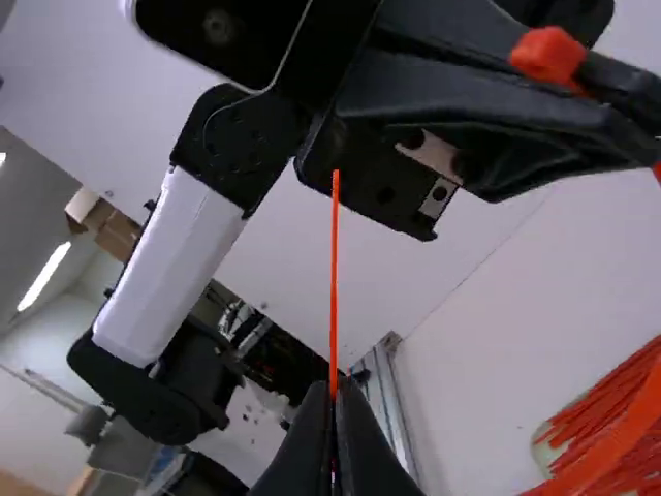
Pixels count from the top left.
Q: By how much does the camera's distance to point (453, 261) exceed its distance to point (115, 89) in m? Number only.
A: 0.120
Q: I'm wondering how far point (115, 89) is from point (440, 198). Measure in m. Number only.
A: 0.788
Q: Tell me the distance from the camera to point (331, 186). Measure in m. Number only.
A: 0.137
Q: Is point (473, 172) or is point (440, 198) the farther one from the camera?
A: point (440, 198)
Q: Camera-to-point (182, 240) range in m? Number only.
A: 0.262
Q: In this picture, how far from the camera is point (124, 129) in m? Number only.
A: 0.771
